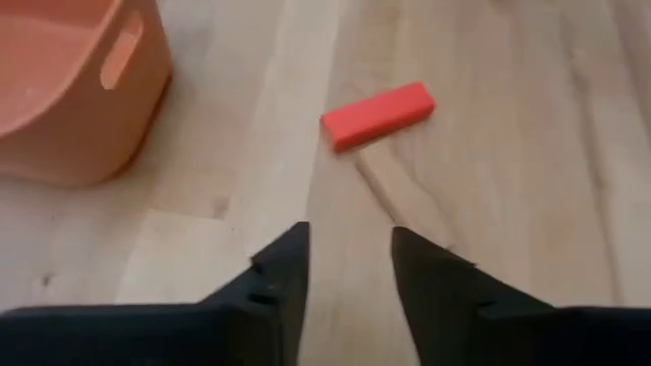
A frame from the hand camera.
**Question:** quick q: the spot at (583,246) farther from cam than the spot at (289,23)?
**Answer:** no

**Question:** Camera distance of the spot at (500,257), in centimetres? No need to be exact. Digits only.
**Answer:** 20

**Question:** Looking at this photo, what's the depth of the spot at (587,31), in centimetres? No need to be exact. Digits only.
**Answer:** 29

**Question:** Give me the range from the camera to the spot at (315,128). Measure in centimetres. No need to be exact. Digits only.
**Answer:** 23

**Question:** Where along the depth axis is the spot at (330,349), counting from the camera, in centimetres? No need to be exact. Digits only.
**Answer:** 18

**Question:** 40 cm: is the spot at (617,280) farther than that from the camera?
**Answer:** no

